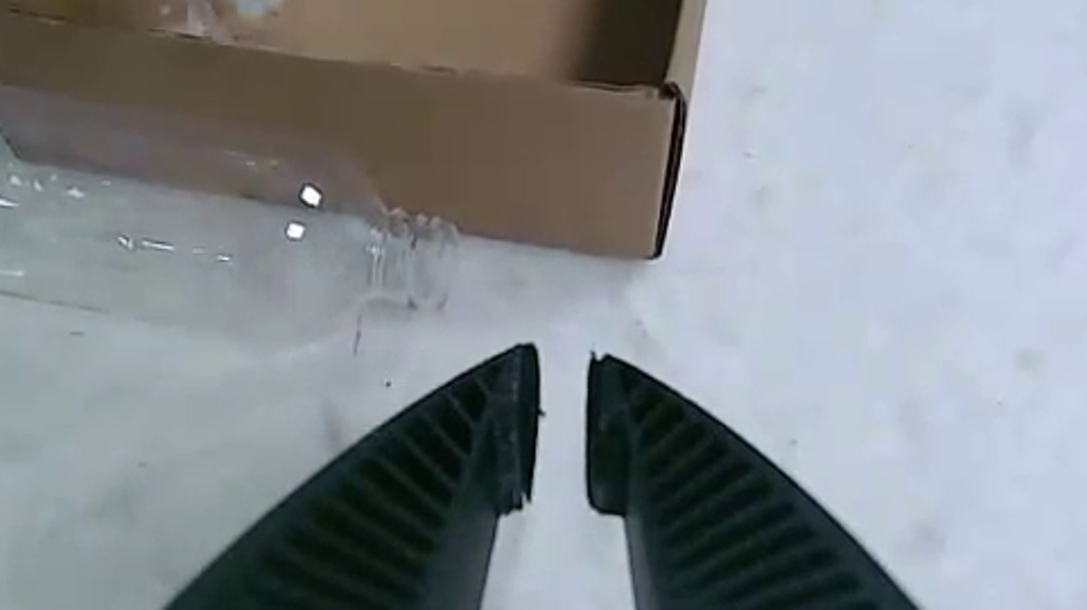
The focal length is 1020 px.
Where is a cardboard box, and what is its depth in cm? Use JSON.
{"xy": [498, 53], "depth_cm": 26.4}
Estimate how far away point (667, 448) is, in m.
0.12
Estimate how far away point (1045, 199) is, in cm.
24.6
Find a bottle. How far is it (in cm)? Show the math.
Position in the image: (261, 242)
Edges: (133, 318), (171, 116)
Apparent span = sqrt((171 - 133)^2 + (318 - 116)^2) = 206 px
Real span ≈ 4.4 cm
Distance = focal length * real span / apparent span = 1020 * 4.4 / 206 = 21.8 cm
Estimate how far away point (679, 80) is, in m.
0.18
